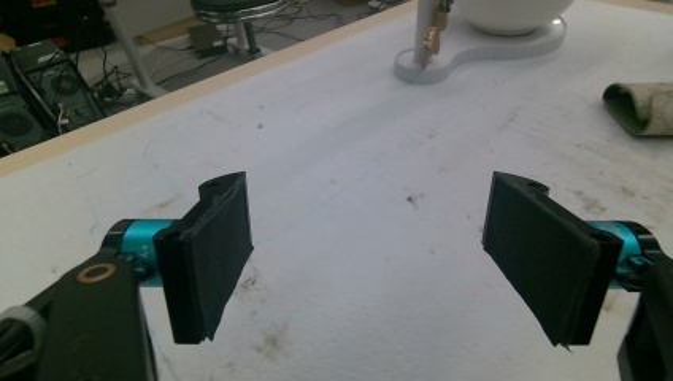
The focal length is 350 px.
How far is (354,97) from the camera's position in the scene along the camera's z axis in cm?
34.0

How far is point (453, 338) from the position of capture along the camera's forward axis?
0.555 feet

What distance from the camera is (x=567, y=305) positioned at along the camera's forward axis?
74mm

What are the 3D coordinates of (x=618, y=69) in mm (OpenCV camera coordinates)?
(293, -127, 356)

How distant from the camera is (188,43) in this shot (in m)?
2.070

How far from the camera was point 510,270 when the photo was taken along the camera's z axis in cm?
9.5

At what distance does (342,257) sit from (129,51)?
1.666 m

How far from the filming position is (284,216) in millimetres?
233

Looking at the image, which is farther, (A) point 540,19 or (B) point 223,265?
(A) point 540,19

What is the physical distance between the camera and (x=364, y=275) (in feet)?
0.647

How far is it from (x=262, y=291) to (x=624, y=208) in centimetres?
23.4

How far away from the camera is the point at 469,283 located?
190 millimetres

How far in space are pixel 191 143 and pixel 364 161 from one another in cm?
15.2

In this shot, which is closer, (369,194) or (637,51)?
(369,194)

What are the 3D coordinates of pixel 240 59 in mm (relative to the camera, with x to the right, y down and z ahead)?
(-522, -712, 1863)

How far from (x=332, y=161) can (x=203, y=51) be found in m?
1.981

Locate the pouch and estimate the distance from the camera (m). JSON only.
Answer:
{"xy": [643, 108], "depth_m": 0.264}

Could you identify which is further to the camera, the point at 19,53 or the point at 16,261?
the point at 19,53
